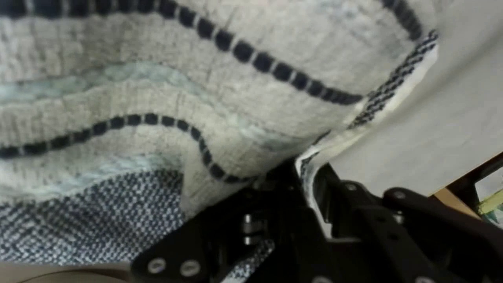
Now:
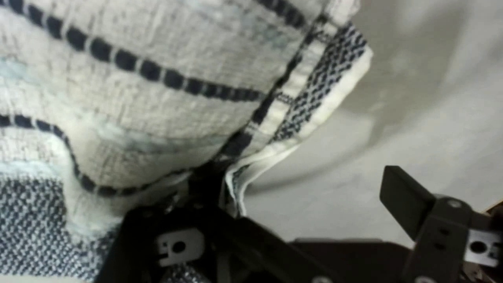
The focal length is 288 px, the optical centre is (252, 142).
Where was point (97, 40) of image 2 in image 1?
moved
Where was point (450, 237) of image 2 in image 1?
on the gripper
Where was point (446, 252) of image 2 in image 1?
on the gripper
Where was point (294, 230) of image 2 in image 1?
hidden
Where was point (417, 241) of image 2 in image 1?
on the gripper
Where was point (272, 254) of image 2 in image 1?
on the gripper
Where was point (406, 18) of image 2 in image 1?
out of view
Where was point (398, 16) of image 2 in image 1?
out of view
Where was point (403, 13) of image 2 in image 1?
out of view
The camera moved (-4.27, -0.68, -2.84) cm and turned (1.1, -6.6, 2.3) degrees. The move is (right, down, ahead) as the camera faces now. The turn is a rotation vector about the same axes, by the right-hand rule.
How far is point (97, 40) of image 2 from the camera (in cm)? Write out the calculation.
Match in image 1: it moved, so can't triangulate
Estimated depth ≈ 7.5 cm
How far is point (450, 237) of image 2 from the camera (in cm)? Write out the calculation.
Match in image 1: it moves with the camera, so can't triangulate
Estimated depth ≈ 8.9 cm
